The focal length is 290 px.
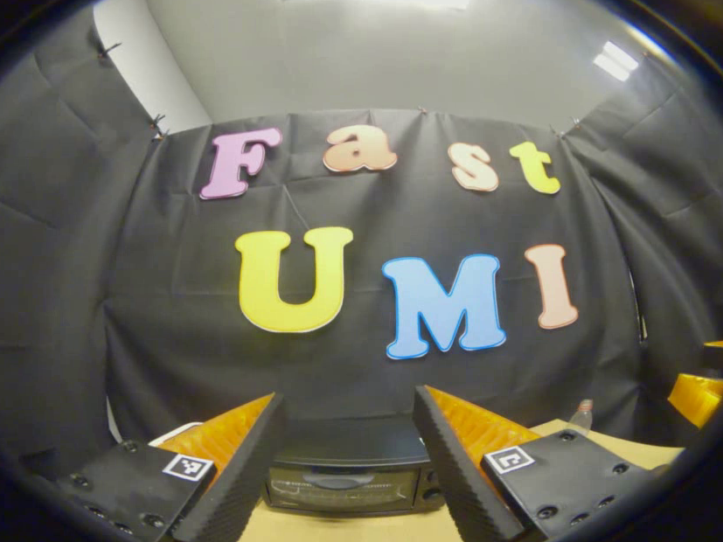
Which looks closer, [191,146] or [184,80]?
[191,146]

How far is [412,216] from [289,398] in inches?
28.10

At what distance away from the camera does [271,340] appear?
2.367 feet

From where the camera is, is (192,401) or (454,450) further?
(192,401)

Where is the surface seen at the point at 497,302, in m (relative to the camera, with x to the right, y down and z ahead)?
(0.417, 0.107, 0.783)

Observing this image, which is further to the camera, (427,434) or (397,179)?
(397,179)

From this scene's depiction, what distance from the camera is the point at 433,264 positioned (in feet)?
2.671

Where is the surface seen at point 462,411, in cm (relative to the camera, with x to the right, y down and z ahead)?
(4.9, 7.4, 11.0)

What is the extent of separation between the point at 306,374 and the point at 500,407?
0.598 meters

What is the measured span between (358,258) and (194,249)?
52.5cm

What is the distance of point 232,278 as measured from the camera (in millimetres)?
759

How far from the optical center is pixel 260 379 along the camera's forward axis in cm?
68.7

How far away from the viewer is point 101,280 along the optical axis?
616 mm

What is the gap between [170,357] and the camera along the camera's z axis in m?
0.664

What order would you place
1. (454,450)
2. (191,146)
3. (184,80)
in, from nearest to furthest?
(454,450) → (191,146) → (184,80)

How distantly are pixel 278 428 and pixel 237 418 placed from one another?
0.025m

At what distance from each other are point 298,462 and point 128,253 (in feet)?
2.953

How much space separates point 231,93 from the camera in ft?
6.362

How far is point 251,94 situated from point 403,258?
8.102 feet

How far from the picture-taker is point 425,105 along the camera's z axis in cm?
207.8

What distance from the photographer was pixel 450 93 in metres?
1.889

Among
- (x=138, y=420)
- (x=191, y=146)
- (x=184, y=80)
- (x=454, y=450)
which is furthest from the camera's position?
(x=184, y=80)

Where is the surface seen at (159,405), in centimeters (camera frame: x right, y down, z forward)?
(-63.2, 49.4, 61.8)
